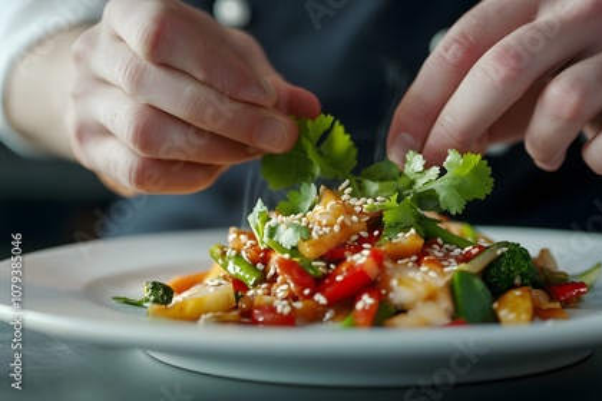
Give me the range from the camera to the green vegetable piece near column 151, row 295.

about 21.0 inches

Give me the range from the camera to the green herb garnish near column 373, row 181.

about 22.1 inches

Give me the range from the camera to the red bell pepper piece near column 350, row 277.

about 19.4 inches

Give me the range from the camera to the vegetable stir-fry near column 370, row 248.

about 20.3 inches

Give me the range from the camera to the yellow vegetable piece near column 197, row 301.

about 19.7 inches

